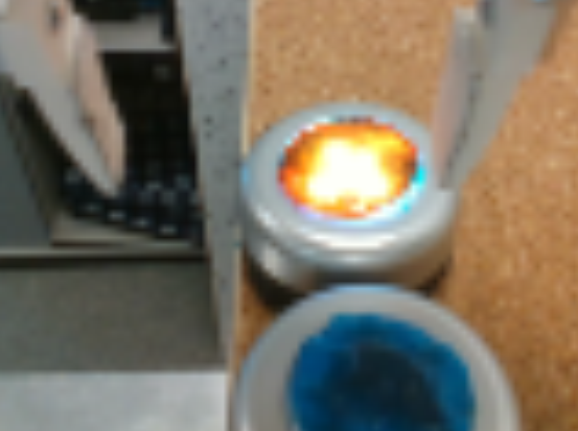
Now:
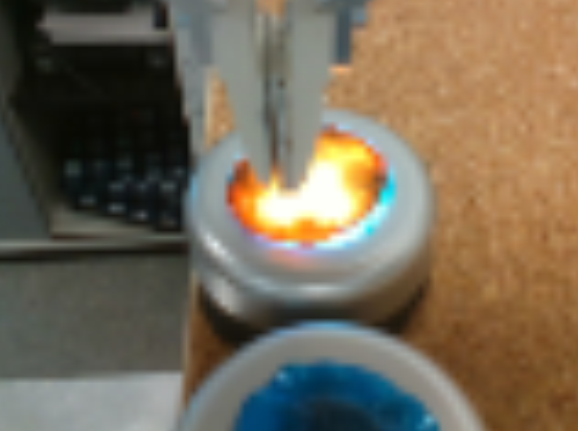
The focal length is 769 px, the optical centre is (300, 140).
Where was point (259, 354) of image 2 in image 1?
[311, 308]
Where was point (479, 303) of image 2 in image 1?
[496, 280]
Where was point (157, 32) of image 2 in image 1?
[164, 43]
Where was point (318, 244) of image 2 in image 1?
[358, 218]
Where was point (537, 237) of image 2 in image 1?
[547, 225]
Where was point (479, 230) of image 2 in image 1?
[495, 217]
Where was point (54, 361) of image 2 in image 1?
[51, 366]
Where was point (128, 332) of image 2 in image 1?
[125, 339]
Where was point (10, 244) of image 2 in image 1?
[11, 249]
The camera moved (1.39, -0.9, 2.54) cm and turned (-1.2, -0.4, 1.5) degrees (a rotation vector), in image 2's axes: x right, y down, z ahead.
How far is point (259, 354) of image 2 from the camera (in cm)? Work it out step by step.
In image 1: (311, 308)
Lens distortion: small
Without the rotation = (311, 308) rotated by (1.2, 0.4, -1.5) degrees = (320, 291)
Shift in y = 291 - 354 = -63 px
Pixels from centre = 291 - 140 = 151 px
Depth = (focal length * move down - pixels from centre * move ahead) / shift = (769 * (-0.9) - 151 * 2.54) / (-63) = (-692.1 - 383.54) / (-63) = -1075.64 / (-63) = 17.1 cm
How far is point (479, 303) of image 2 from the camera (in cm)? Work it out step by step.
In image 1: (496, 280)
Lens distortion: small
Without the rotation = (496, 280) rotated by (1.2, 0.4, -1.5) degrees = (504, 258)
Shift in y = 258 - 303 = -45 px
Pixels from centre = 258 - 140 = 118 px
Depth = (focal length * move down - pixels from centre * move ahead) / shift = (769 * (-0.9) - 118 * 2.54) / (-45) = (-692.1 - 299.72) / (-45) = -991.82 / (-45) = 22.0 cm
